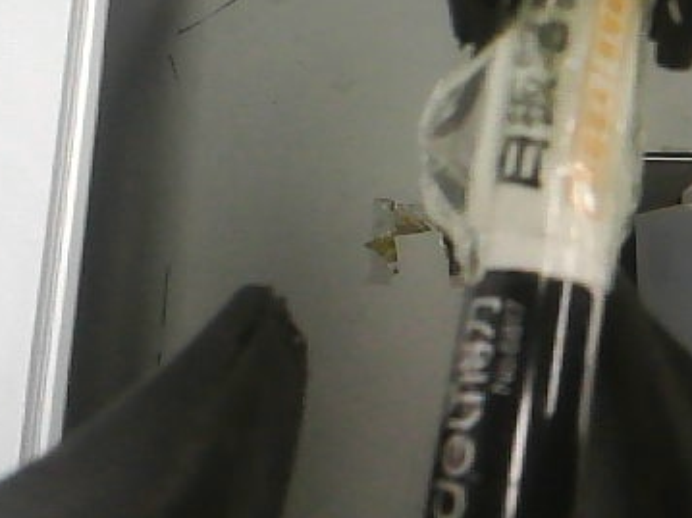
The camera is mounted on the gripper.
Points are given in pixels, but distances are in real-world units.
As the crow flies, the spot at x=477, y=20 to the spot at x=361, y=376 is 95.8 cm.
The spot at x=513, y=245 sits 10.0 cm from the camera.
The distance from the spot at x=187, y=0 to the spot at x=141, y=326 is 38.7 cm.
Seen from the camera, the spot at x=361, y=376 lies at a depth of 106.5 cm.
